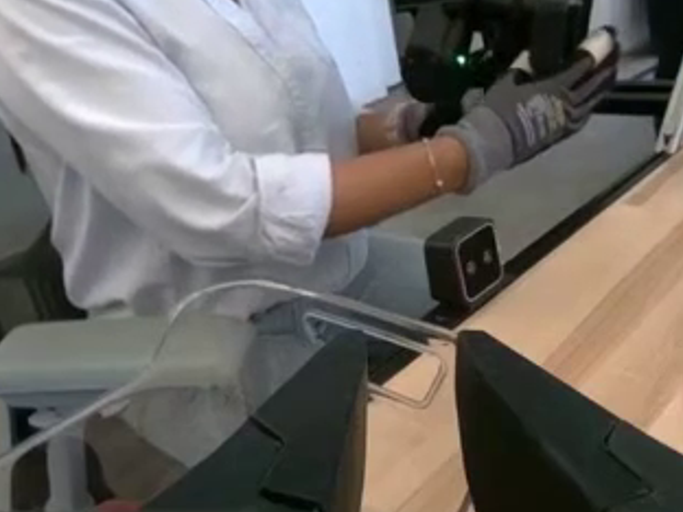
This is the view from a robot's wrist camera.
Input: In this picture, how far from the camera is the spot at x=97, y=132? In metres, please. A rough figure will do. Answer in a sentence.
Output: The picture puts the spot at x=97, y=132 at a depth of 0.51 m.
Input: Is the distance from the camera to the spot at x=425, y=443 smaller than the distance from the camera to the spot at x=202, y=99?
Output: yep
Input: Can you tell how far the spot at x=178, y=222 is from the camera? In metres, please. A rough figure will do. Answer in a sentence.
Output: The z-distance from the camera to the spot at x=178, y=222 is 0.53 m.
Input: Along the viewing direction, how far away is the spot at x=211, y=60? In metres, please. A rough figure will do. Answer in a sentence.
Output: In this image, the depth of the spot at x=211, y=60 is roughly 0.58 m.
